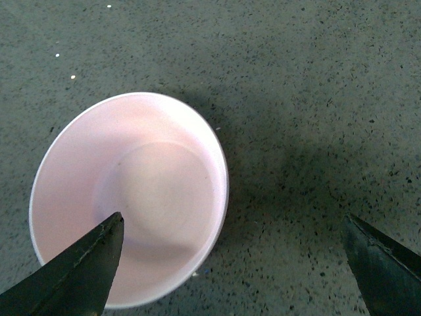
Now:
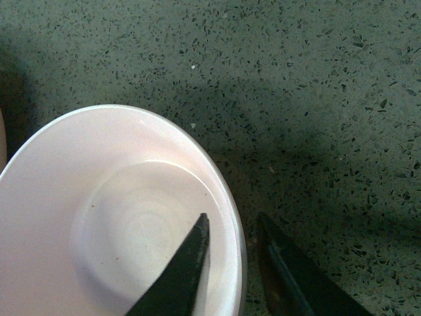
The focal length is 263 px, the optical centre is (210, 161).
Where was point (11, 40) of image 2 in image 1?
out of view
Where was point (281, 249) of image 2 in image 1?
on the gripper
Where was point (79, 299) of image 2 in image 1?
out of view
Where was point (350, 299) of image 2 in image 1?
on the gripper
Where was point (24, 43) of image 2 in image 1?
out of view
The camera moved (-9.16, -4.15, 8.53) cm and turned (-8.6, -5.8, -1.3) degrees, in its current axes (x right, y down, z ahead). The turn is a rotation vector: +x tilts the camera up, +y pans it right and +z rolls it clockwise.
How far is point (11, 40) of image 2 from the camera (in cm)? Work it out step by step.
In image 1: out of view, so can't triangulate
Estimated depth ≈ 20.3 cm
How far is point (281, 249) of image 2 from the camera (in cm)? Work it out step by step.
In image 1: it moves with the camera, so can't triangulate
Estimated depth ≈ 7.7 cm
